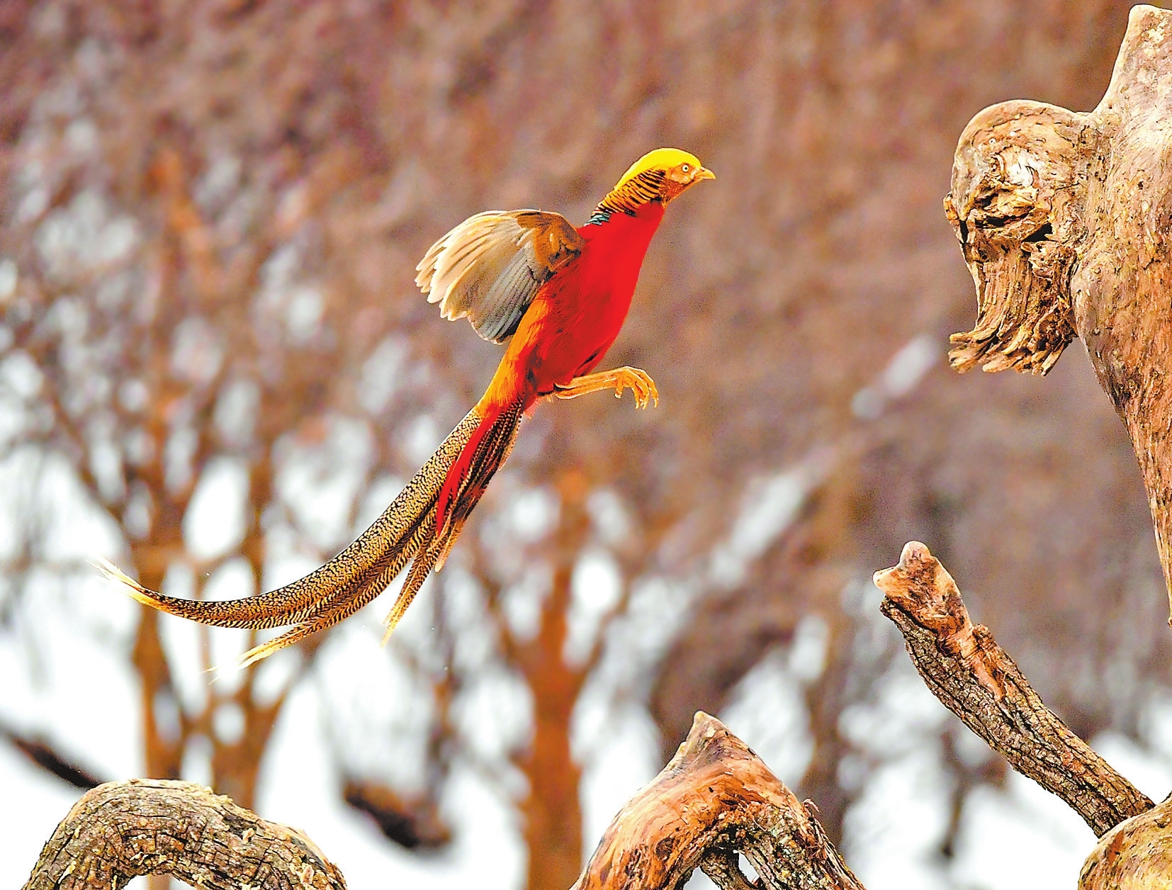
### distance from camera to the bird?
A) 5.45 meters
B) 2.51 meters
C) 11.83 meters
B)

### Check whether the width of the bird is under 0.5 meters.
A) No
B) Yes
B)

